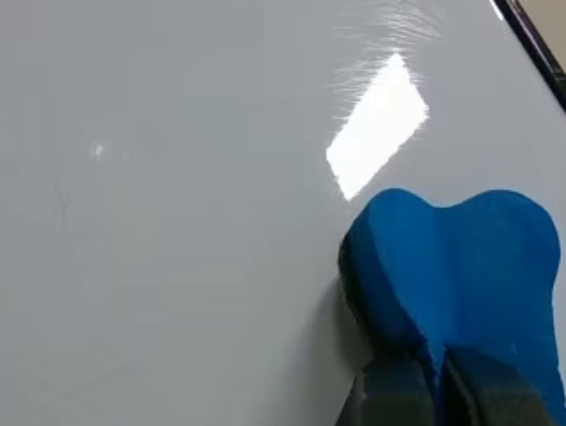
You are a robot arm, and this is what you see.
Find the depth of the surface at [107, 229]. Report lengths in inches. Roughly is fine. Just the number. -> 5
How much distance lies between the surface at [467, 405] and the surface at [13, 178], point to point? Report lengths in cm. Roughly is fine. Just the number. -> 10
